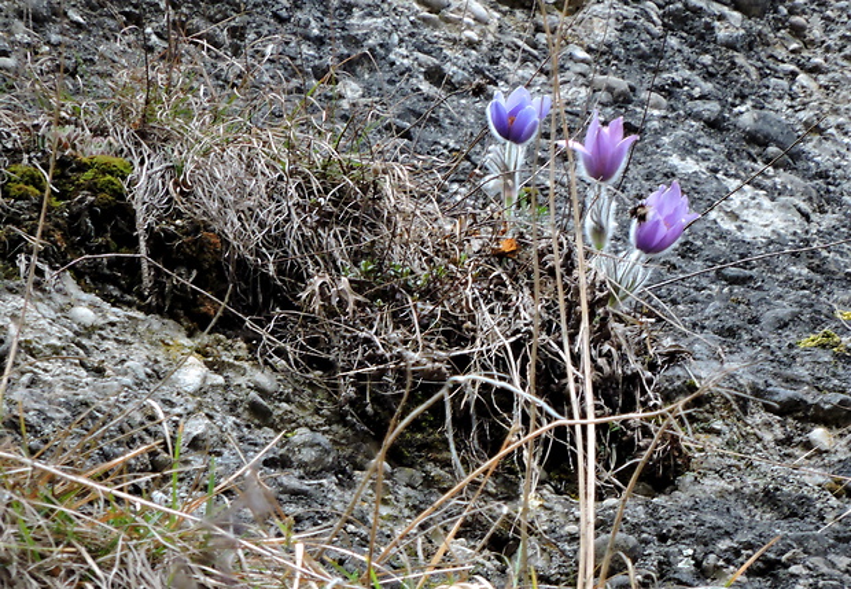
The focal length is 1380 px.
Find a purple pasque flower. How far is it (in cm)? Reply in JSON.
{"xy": [660, 220], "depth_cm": 85.4}
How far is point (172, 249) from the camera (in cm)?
86.5
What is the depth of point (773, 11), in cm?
129.4
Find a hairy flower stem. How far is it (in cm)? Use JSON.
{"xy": [511, 179], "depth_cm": 92.3}
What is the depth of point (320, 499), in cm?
77.1
